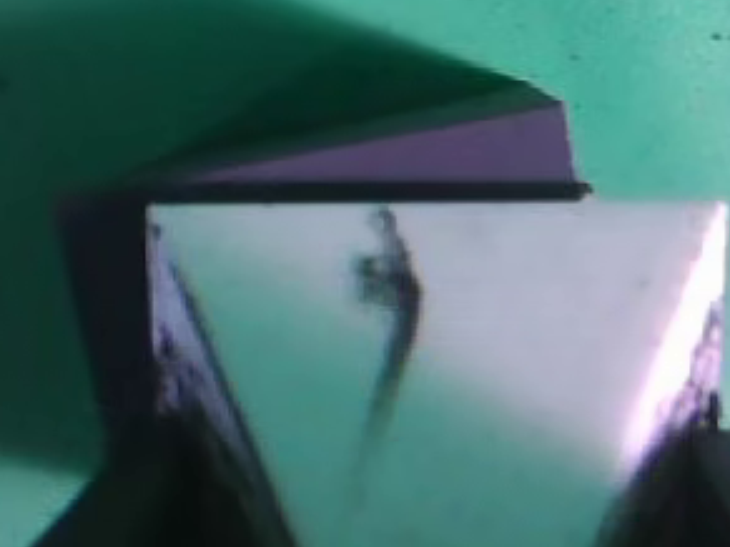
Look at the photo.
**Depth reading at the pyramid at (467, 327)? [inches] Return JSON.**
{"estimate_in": 4.4}

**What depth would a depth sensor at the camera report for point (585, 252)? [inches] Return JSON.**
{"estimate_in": 4.5}

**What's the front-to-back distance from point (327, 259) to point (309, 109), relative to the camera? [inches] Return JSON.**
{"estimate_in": 3.5}

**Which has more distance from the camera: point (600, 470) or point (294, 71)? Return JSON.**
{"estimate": "point (294, 71)"}

